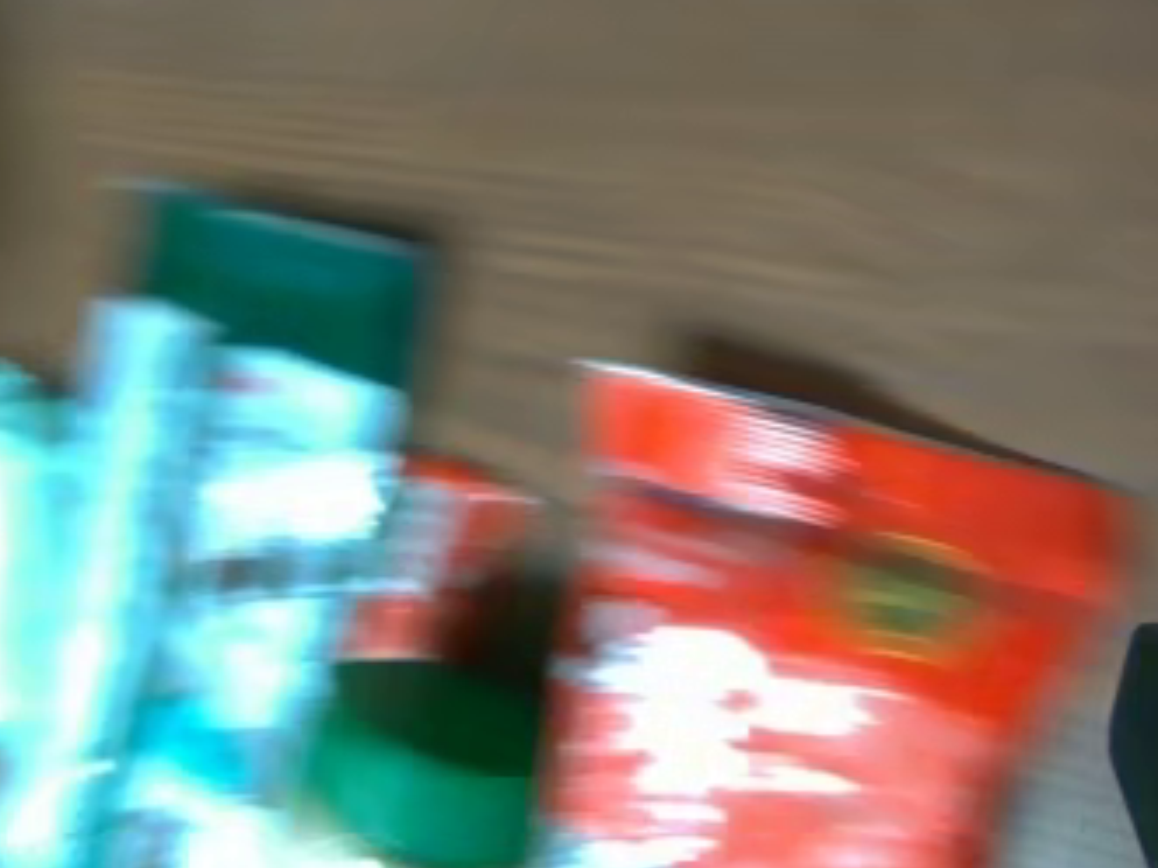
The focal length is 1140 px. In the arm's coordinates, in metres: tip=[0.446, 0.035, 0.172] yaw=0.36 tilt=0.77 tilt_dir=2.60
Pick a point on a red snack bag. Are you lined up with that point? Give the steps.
Red snack bag: pixel (848, 575)
Spot straight below the gripper: (920, 618)
Offset right in the image ≈ -0.014 m
Offset up in the image ≈ 0.008 m
Image right, in the arm's axes = (cos(yaw), sin(yaw)) = (cos(0.36), sin(0.36)) = (0.936, 0.352)
Image up, in the arm's axes = (-sin(yaw), cos(yaw)) = (-0.352, 0.936)
Move = offset right × image right + offset up × image up = -0.014 × (0.936, 0.352) + 0.008 × (-0.352, 0.936) = (-0.016, 0.003) m
New position = tip + move = (0.446, 0.035) + (-0.016, 0.003) = (0.430, 0.038) m
Length of the move = √((-0.016)² + 0.003²) = 0.016 m
Lined up (within 0.02 m)? 0.016 < 0.02, so yes
